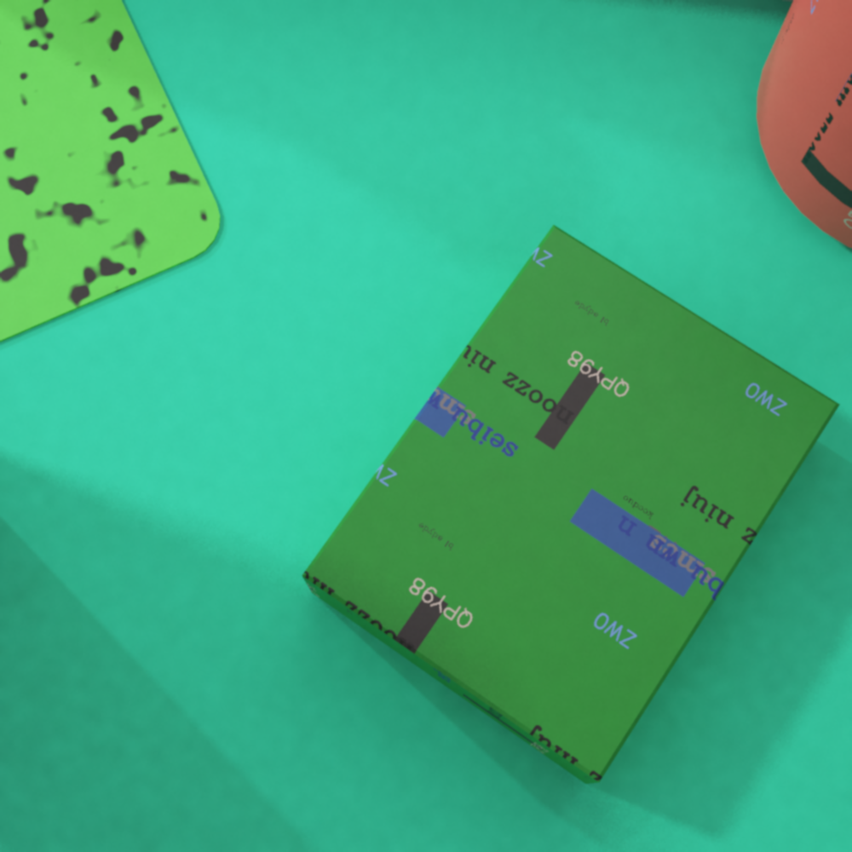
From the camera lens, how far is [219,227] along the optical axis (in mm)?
326

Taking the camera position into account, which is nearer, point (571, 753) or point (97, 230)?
point (571, 753)

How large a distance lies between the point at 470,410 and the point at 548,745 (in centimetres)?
6.9

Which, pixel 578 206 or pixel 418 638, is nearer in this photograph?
pixel 418 638

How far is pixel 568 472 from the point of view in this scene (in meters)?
0.28

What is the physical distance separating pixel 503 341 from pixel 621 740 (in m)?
0.09

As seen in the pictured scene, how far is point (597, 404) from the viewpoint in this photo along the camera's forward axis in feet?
0.94

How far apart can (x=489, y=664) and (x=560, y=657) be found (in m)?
0.01

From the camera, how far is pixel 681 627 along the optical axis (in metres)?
0.28

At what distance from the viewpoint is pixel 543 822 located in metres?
0.29

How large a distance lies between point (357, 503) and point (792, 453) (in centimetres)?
9.0

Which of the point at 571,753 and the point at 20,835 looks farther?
the point at 20,835

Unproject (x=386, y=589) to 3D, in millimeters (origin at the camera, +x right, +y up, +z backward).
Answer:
(-8, -33, -278)

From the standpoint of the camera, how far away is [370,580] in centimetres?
27.8

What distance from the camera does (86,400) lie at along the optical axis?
1.034 ft

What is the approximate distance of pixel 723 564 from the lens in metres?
0.28

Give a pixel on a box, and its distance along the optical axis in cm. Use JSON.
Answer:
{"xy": [570, 503], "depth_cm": 28.2}

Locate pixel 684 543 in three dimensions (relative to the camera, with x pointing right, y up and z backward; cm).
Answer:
(5.2, -2.4, -28.0)
